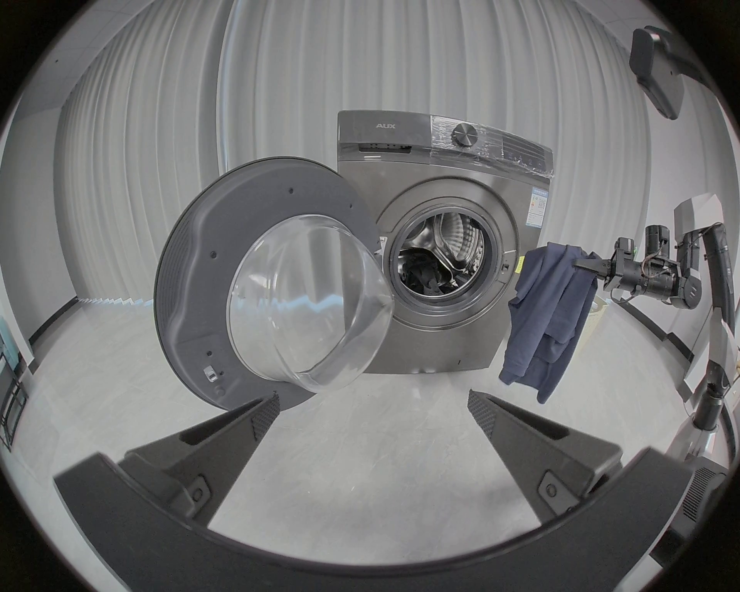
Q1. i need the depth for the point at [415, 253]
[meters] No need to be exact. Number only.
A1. 0.79

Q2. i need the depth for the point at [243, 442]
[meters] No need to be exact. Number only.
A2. 0.06

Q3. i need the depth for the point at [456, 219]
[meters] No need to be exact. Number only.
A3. 0.75

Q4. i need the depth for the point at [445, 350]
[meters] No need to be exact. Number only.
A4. 0.68

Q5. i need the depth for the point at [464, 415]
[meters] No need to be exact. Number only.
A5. 0.59

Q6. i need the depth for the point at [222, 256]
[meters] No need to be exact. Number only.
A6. 0.19

